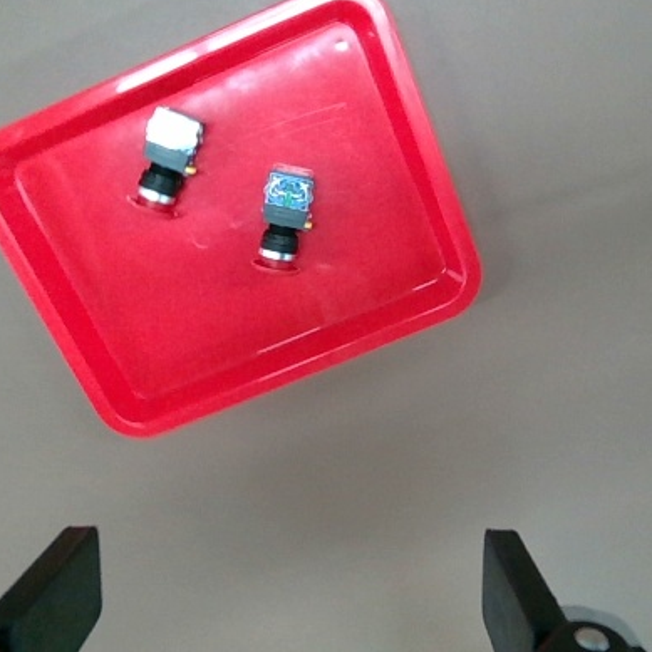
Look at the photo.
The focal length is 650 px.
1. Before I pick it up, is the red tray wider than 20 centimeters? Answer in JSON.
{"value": true}
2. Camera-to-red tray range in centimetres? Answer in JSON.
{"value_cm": 54.2}
